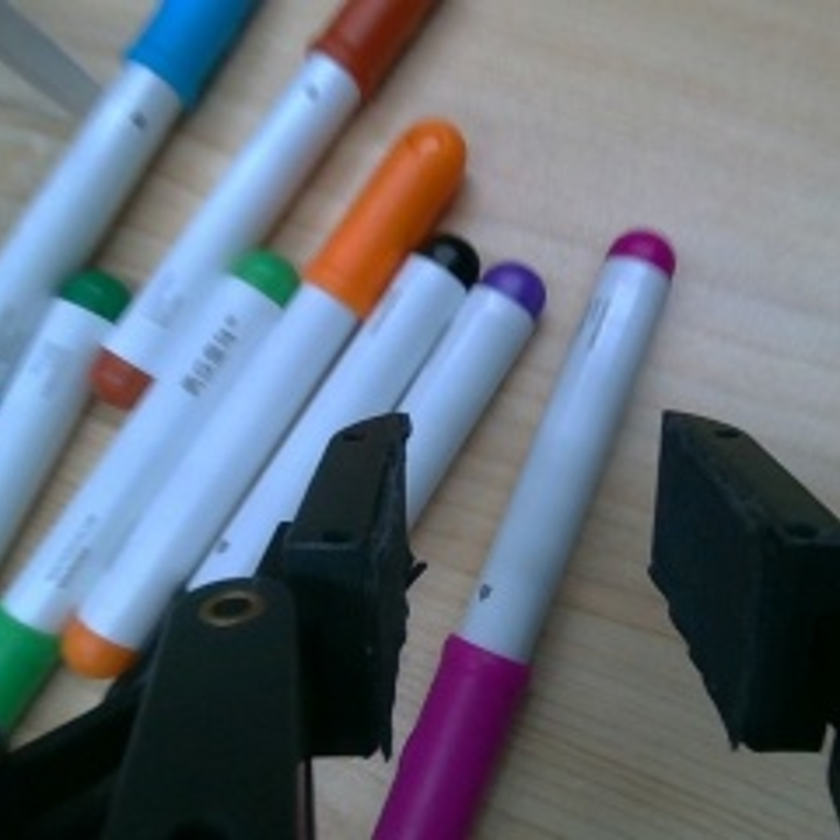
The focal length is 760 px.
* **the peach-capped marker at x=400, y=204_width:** 0.5 in
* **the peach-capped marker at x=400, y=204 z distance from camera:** 6.4 in
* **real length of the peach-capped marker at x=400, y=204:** 5.3 in
